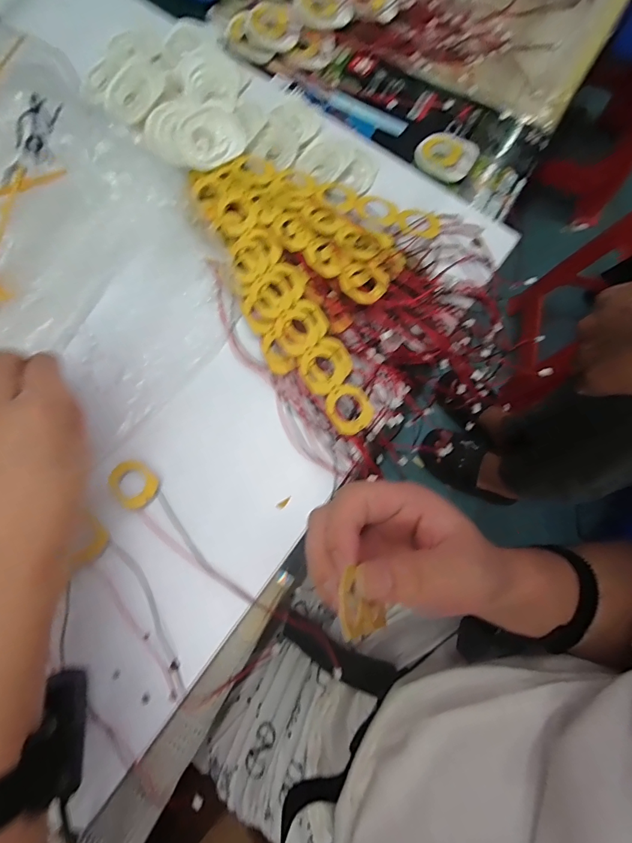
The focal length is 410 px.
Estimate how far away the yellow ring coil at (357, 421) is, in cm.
33.3
